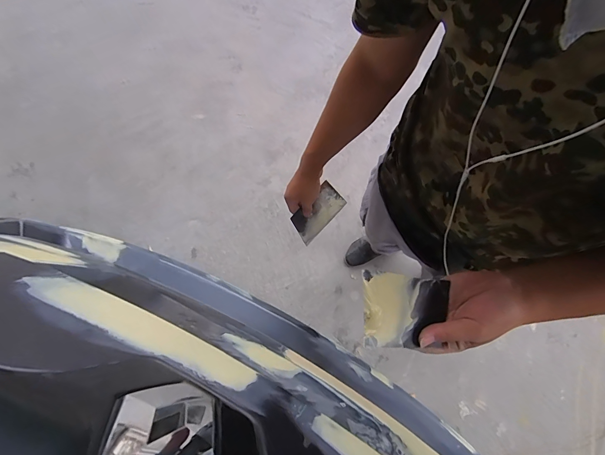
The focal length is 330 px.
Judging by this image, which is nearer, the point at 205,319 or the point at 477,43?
the point at 477,43

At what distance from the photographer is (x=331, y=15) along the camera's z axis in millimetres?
1563

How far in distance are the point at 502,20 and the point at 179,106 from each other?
1.473 m

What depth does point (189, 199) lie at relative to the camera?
1.400 m

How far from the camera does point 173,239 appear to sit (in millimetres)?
1366

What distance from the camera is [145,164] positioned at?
1.438 m

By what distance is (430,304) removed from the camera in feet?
1.187

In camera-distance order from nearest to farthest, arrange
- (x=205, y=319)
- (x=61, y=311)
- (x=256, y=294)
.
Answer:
(x=61, y=311) < (x=205, y=319) < (x=256, y=294)

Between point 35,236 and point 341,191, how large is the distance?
39.50 inches

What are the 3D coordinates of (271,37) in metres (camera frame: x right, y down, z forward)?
(-0.142, -0.872, 1.543)

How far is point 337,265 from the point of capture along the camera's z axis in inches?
54.56

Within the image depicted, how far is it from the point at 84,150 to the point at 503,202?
1676mm

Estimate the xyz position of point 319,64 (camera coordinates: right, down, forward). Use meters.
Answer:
(0.079, -0.737, 1.509)

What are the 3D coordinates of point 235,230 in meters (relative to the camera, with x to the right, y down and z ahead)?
(-0.280, 0.011, 1.406)

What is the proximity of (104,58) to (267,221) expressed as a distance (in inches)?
41.55

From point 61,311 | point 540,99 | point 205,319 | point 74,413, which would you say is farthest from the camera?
point 205,319

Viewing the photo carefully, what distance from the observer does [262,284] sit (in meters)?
1.363

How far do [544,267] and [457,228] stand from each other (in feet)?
0.325

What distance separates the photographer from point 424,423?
0.743 metres

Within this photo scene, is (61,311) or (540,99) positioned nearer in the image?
(540,99)

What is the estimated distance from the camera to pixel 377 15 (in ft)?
1.079

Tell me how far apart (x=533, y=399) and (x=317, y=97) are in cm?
148.4

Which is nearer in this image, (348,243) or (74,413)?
(74,413)
